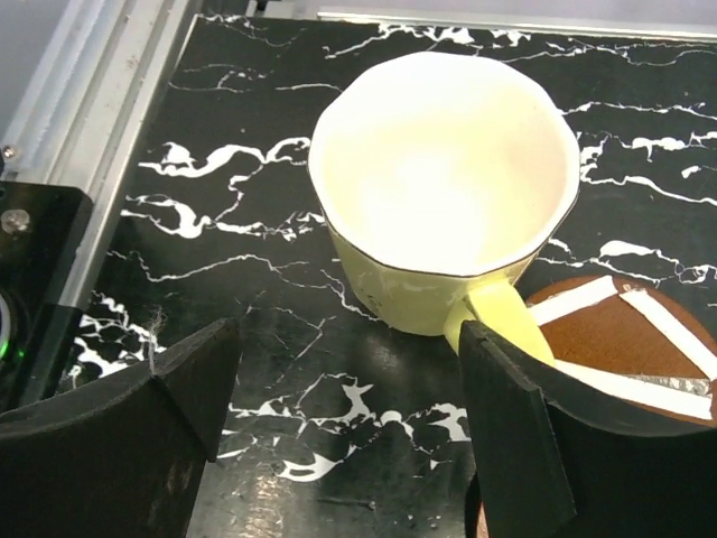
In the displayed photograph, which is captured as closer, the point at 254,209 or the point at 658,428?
the point at 658,428

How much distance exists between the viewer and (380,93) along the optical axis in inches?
6.48

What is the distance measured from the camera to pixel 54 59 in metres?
0.34

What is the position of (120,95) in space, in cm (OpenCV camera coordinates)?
(-15.8, -11.5, 32.5)

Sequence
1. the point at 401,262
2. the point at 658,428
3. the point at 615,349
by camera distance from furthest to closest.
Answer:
the point at 615,349, the point at 401,262, the point at 658,428

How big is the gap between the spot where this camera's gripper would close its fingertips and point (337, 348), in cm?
9.9

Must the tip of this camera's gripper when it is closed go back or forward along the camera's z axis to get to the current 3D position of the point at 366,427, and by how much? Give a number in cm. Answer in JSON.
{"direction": "forward", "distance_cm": 8.1}

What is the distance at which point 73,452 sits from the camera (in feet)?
0.22

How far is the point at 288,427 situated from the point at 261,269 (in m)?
0.09

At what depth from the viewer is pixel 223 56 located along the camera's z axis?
0.33 meters

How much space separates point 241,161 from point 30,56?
7.46 inches

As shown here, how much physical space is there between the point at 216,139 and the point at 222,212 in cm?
5.2

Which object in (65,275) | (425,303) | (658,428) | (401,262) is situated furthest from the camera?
(65,275)

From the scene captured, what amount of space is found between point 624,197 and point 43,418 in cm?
27.7

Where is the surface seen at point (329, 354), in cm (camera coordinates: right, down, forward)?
(-1.4, 4.3, 24.5)

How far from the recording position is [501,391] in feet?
0.34

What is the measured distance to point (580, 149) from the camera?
275mm

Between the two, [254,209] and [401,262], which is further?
[254,209]

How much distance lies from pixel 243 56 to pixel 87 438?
0.31 meters

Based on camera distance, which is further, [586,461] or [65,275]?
[65,275]

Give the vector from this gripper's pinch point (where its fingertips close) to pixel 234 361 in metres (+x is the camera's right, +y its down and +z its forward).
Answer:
(-0.034, 0.009, 0.000)

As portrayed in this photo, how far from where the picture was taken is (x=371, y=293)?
179mm

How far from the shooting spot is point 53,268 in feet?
0.89

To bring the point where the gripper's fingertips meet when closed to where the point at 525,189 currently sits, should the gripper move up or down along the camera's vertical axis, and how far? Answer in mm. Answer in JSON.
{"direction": "up", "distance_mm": 45}

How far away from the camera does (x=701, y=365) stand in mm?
215

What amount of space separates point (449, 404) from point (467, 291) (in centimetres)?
10.1

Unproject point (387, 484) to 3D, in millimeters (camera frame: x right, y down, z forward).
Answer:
(13, 99, 220)
